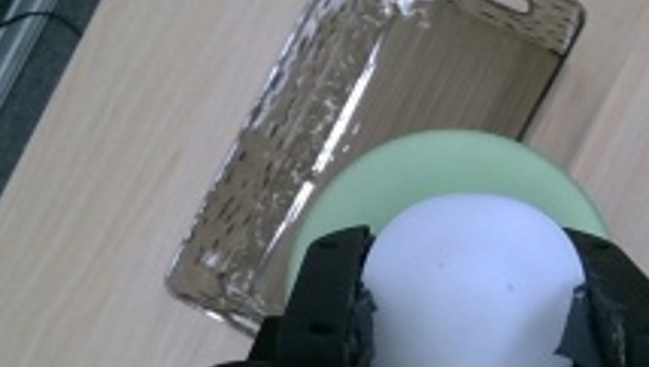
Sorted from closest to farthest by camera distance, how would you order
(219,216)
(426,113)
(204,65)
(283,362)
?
(283,362) → (219,216) → (426,113) → (204,65)

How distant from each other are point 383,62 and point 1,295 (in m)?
0.340

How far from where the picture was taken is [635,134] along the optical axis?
0.427 m

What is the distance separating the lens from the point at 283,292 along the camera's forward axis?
0.467 metres

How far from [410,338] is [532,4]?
1.174 ft

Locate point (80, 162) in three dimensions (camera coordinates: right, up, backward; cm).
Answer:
(-18.3, 1.5, -52.9)

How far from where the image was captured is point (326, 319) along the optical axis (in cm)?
8.1

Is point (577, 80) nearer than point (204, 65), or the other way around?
point (577, 80)

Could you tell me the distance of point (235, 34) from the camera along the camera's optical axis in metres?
0.514

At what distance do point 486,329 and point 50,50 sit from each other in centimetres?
136.8

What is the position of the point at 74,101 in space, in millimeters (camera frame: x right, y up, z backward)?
(-190, 61, -539)

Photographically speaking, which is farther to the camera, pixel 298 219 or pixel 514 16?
pixel 298 219

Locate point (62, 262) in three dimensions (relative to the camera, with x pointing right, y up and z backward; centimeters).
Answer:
(-19.6, -6.1, -51.9)

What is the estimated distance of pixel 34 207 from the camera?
20.95 inches

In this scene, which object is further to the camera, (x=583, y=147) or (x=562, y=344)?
(x=583, y=147)

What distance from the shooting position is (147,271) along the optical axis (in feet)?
1.641

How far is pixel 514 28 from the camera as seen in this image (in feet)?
1.483

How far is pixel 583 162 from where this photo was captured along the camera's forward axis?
43.2cm

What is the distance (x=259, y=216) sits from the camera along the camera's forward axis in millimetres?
480

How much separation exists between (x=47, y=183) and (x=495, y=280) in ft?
1.640

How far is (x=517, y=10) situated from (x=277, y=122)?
172 mm

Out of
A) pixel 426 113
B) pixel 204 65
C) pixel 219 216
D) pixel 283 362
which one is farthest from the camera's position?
pixel 204 65

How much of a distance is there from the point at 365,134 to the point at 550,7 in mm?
151
